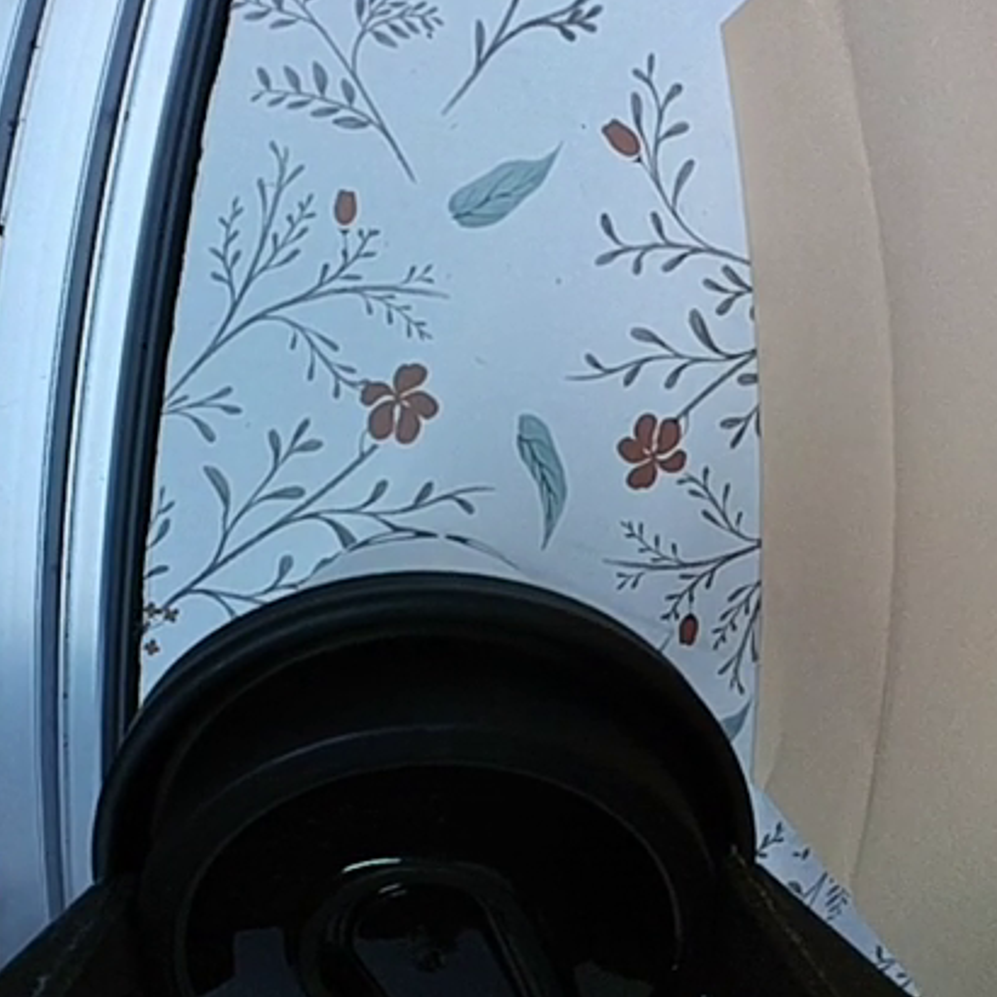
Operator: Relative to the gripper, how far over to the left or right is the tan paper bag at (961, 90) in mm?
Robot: right 84
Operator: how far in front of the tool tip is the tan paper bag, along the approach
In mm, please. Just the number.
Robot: 54
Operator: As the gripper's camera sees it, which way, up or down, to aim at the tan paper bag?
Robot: up
